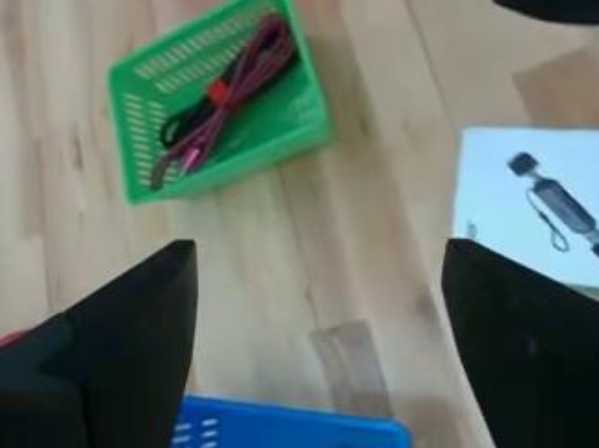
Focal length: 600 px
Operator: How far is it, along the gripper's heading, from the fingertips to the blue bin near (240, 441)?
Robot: 20cm.
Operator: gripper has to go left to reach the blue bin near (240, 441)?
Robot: yes
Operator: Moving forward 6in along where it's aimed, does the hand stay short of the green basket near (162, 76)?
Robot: yes
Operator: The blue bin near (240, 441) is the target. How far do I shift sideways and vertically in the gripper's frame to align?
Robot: The sideways and vertical offset from the gripper's axis to the blue bin near (240, 441) is 3cm to the left and 24cm down.
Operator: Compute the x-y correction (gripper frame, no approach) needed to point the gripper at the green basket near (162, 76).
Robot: The gripper should go 10cm to the left and 4cm down.
